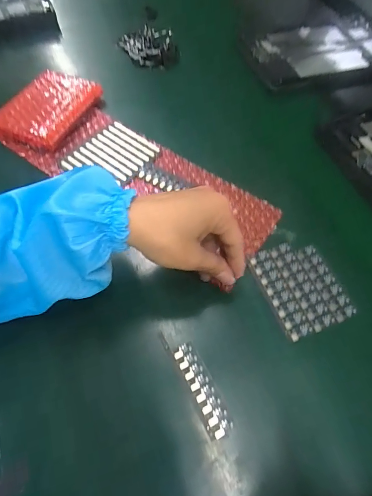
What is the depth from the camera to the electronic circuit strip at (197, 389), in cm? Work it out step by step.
Edges: (162, 333), (215, 439)
True size parallel to the image plane ~ 10.3 cm
Apparent size = sqrt((215 - 162)**2 + (439 - 333)**2) = 119 px
Focal length ~ 340 px
Depth = focal length * true size / apparent size = 340 * 10.3 / 119 = 29.4 cm
